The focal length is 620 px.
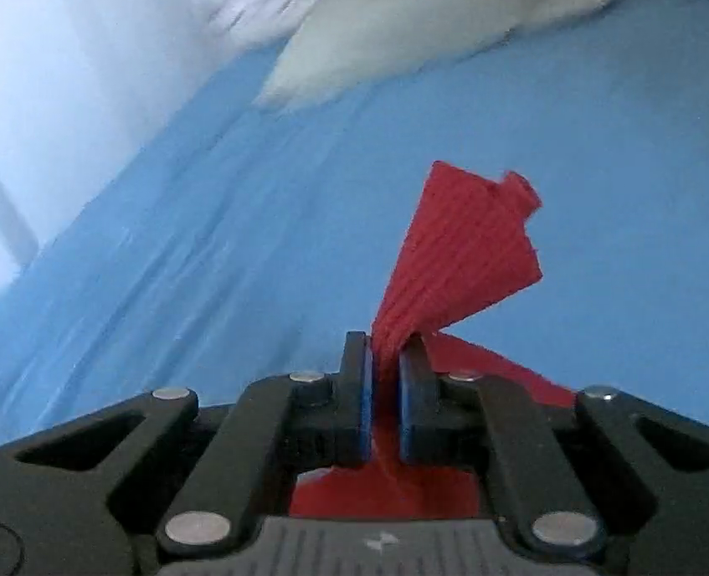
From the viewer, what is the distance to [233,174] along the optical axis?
101.7 centimetres

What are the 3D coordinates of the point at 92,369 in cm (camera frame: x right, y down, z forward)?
(-30.2, 10.0, 67.7)

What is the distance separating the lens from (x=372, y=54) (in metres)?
1.142

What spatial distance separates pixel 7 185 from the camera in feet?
3.977

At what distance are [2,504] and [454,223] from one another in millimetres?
127

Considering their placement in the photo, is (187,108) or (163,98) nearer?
(187,108)

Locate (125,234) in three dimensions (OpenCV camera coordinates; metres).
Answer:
(-0.369, -0.080, 0.959)

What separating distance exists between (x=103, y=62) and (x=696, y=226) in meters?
1.567

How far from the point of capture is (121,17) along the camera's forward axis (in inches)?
64.46

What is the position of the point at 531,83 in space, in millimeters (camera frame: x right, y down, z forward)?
(265, -302, 873)

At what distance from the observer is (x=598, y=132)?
2.240ft

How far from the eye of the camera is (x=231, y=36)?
1.698 m

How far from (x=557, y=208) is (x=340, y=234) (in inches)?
9.91

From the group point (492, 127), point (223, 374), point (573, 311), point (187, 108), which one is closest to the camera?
point (573, 311)

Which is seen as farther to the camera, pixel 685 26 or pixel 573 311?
pixel 685 26

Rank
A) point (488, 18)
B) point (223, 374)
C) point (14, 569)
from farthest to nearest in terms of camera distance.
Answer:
1. point (488, 18)
2. point (223, 374)
3. point (14, 569)

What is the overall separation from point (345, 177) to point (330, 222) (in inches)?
4.62

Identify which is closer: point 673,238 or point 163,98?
point 673,238

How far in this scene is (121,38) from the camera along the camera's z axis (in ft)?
5.369

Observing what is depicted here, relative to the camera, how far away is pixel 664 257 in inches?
18.81

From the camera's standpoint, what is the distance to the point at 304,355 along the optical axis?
0.569 meters

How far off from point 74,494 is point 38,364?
756mm

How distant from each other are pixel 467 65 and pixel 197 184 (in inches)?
20.16
